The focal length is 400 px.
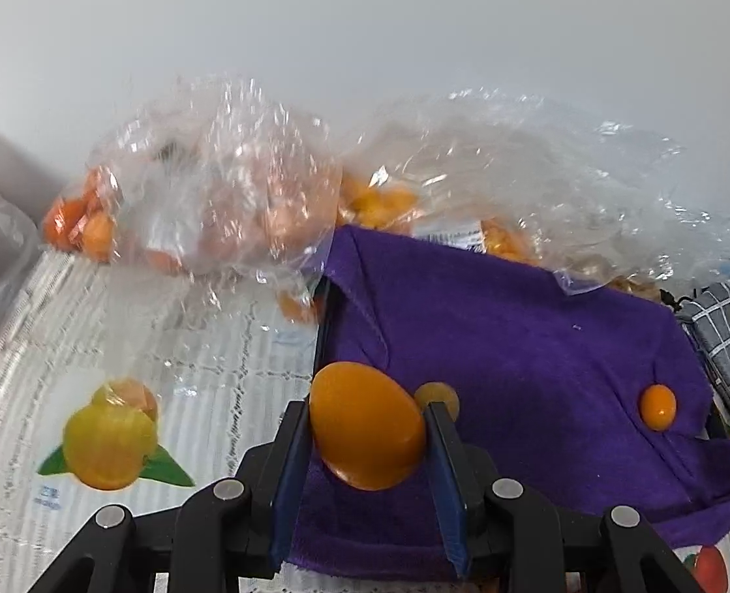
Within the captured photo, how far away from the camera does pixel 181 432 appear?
18.3cm

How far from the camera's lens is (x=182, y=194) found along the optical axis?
0.754ft

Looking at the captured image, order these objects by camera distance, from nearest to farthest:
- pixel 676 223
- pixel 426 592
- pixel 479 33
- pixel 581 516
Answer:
1. pixel 581 516
2. pixel 426 592
3. pixel 479 33
4. pixel 676 223

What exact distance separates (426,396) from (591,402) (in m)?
0.139

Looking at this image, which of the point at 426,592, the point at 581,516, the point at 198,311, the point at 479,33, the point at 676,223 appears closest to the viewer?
the point at 581,516

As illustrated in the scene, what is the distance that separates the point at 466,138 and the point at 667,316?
0.816ft

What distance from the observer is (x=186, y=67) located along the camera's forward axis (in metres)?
0.277

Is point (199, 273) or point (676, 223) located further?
point (676, 223)

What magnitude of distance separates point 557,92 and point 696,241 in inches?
7.60

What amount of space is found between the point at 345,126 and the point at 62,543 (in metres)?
0.342

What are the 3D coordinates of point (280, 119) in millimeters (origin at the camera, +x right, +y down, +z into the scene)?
(-58, -122, 254)

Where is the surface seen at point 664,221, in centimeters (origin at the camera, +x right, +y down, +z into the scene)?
(27.9, -7.3, 29.5)

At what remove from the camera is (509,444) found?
0.700 ft

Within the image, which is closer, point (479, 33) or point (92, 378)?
point (92, 378)

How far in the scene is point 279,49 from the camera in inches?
10.78

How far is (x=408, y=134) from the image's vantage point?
0.963ft

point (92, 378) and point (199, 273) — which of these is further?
point (199, 273)

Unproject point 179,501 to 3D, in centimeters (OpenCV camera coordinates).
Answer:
(-8.8, 9.6, 15.8)

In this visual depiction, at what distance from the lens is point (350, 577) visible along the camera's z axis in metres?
0.147

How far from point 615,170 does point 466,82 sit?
153 millimetres

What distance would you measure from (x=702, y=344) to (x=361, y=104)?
41.3 cm

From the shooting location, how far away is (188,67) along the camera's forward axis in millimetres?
277

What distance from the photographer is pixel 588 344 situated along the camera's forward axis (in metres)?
0.290
